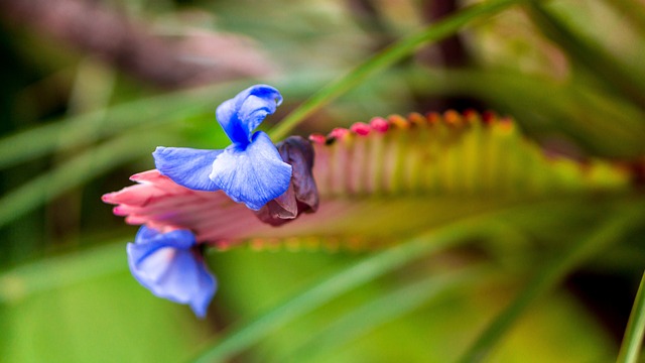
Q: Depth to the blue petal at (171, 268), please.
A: 26 cm
